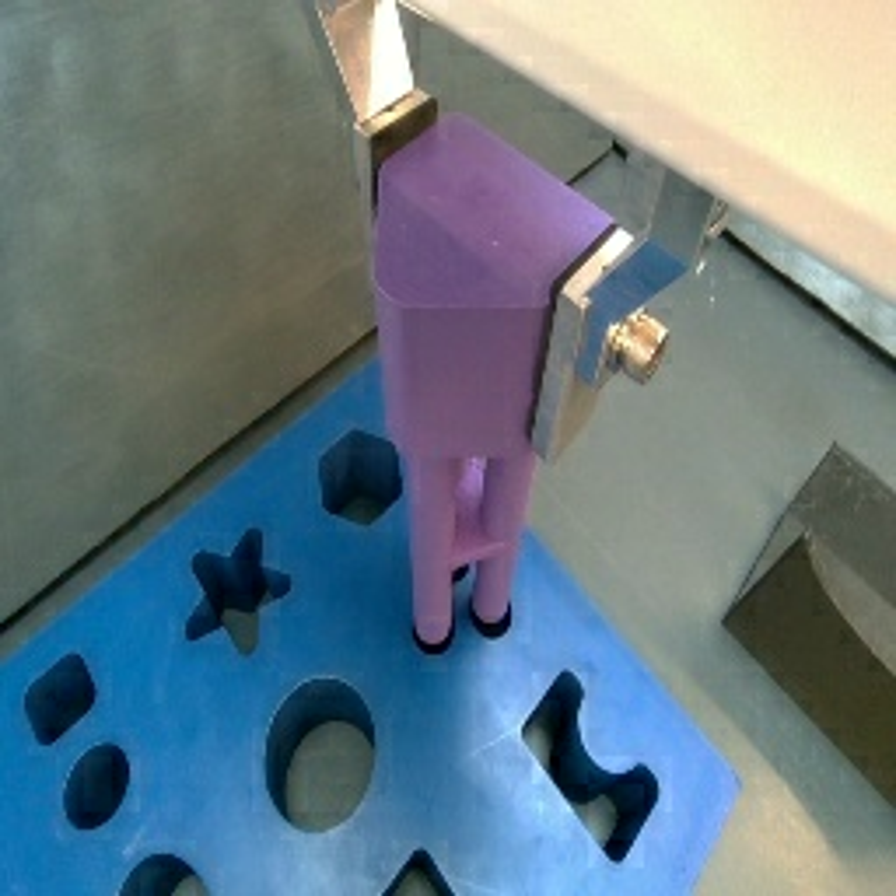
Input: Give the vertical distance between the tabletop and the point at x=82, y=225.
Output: 3.3 inches
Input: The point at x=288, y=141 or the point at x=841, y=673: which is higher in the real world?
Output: The point at x=288, y=141
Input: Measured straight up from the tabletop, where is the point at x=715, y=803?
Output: 1.9 inches
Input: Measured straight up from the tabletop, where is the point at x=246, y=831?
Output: 1.8 inches
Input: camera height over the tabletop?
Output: 10.8 inches
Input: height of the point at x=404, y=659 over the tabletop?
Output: 1.8 inches
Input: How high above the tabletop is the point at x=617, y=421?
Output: 0.0 inches
